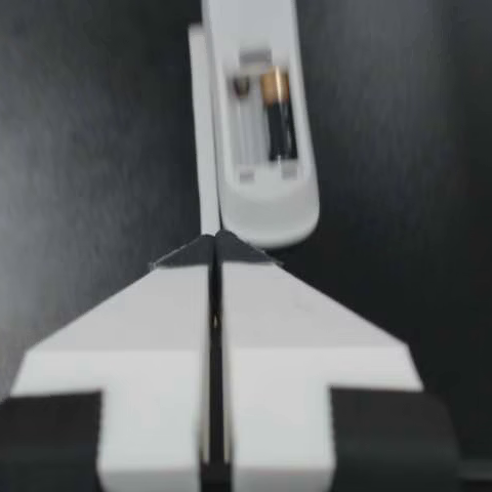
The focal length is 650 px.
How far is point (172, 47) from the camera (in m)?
0.347
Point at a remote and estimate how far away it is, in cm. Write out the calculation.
Position in the image: (263, 196)
Edge pixels: (216, 126), (308, 118)
Apparent size = √((308 - 216)² + (126 - 118)²) = 92 px
Actual size ≈ 4.3 cm
Depth = focal length · actual size / apparent size = 650 · 4.3 / 92 = 30.4 cm
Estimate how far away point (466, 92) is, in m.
0.332
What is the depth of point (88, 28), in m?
0.352
